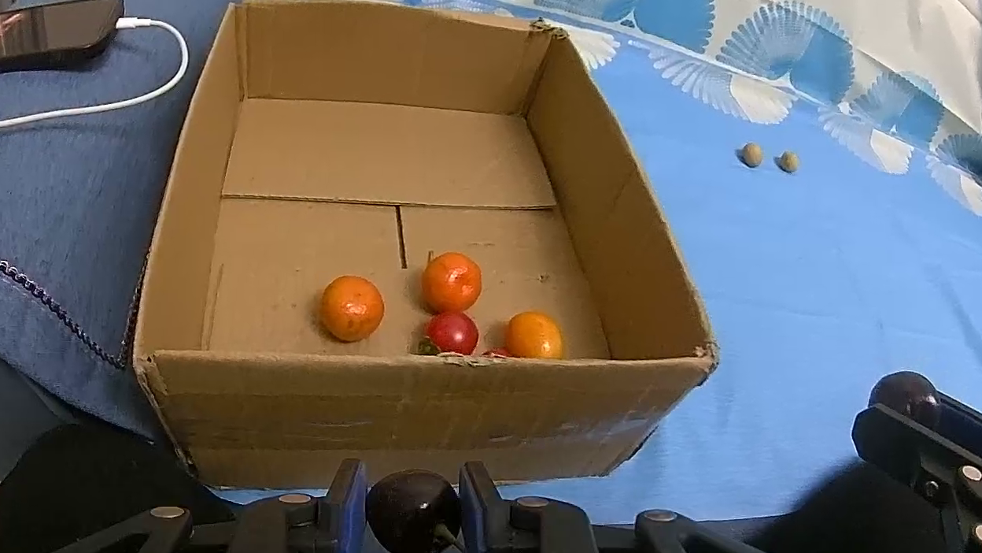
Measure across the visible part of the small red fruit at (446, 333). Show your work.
Physical size ~ 3.2 cm
Opposite edges: (426, 333), (478, 333)
Size in the image = 478 - 426 = 52 px
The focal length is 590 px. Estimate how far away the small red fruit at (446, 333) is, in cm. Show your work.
Distance = focal length * physical size / size in the image = 590 * 3.2 / 52 = 36.3 cm
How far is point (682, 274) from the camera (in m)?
0.302
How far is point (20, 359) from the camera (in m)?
0.227
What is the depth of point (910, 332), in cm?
49.3
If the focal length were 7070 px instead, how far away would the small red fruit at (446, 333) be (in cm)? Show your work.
Distance = focal length * physical size / size in the image = 7070 * 3.2 / 52 = 435.1 cm
